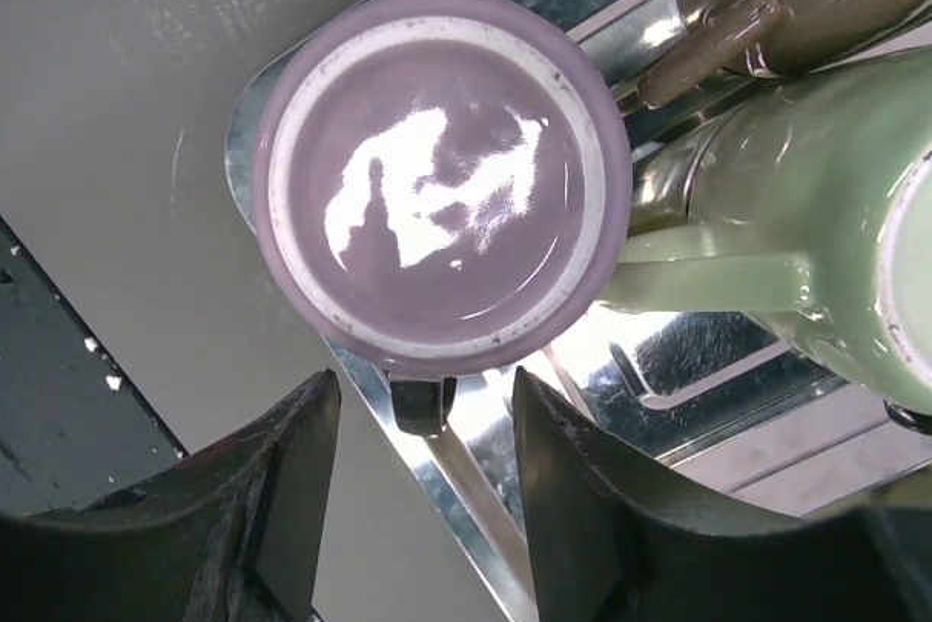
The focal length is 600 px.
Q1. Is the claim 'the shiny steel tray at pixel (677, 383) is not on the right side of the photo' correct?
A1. No.

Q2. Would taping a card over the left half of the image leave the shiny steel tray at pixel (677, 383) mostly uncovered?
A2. Yes.

